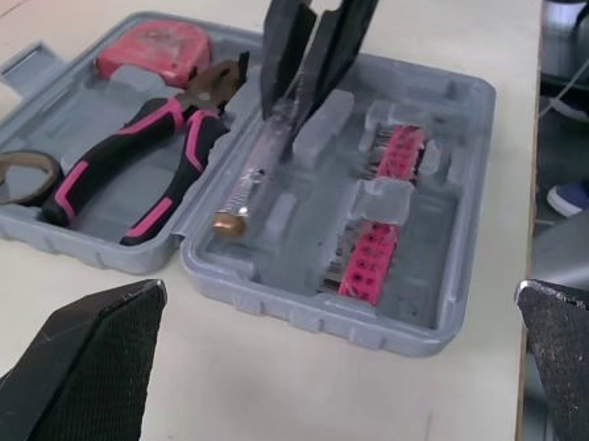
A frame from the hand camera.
How far apart are the pliers @ (x=115, y=150) and the tape measure @ (x=150, y=50) in real space, point to point? (in millimeters) Roughly is fine. Tell me briefly.
Approximately 96 mm.
Out of the case @ (x=307, y=325) and the pliers @ (x=115, y=150), which is closer in? Tell me briefly.
That would be the case.
From this vantage point, how far off is the spot at pixel (x=261, y=350)? (in millimeters) Roughly is fine. Tell me briefly.
Roughly 202 mm.
Tell me by how much the tape measure @ (x=150, y=50) is farther from the camera than the tape roll @ (x=16, y=177). (in millimeters) Roughly is fine. Tell me briefly.
Estimated 71 mm.
How far is the spot at pixel (x=248, y=121) away from the case @ (x=307, y=325)? (in millimeters) Roughly is fine. Tell me briefly.
I'd say 125 mm.
